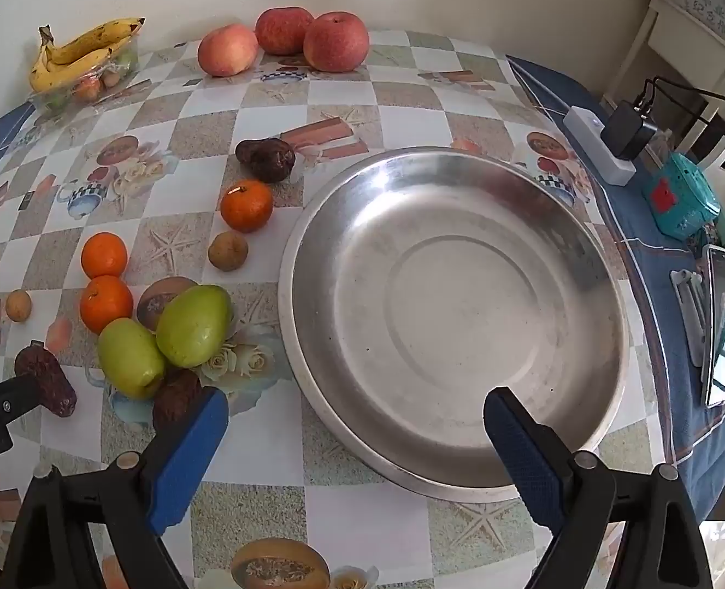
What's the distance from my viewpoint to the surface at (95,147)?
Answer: approximately 248 millimeters
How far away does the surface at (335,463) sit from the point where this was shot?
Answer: approximately 163 millimeters
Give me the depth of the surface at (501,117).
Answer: approximately 296 millimeters
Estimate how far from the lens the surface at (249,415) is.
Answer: approximately 169 millimeters
